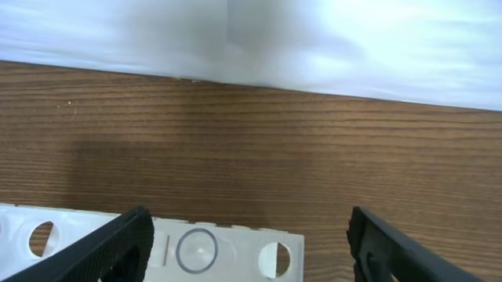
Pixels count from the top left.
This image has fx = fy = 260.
the test tube near (x=196, y=248) from gripper fingertips = 5.2 cm
